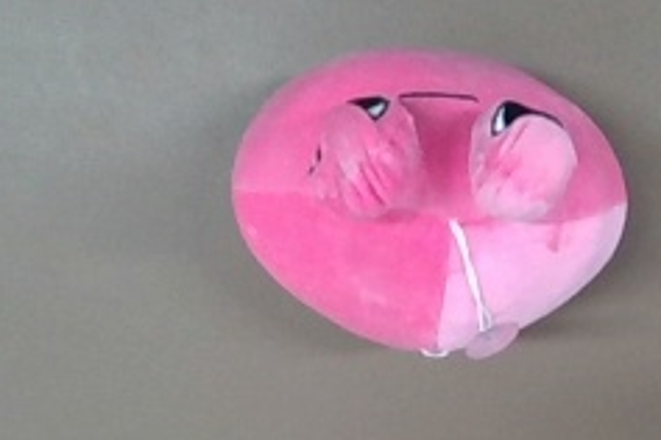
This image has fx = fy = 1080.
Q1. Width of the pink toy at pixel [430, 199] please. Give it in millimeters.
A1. Approximately 169mm

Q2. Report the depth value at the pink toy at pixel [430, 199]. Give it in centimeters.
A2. Approximately 46.1cm

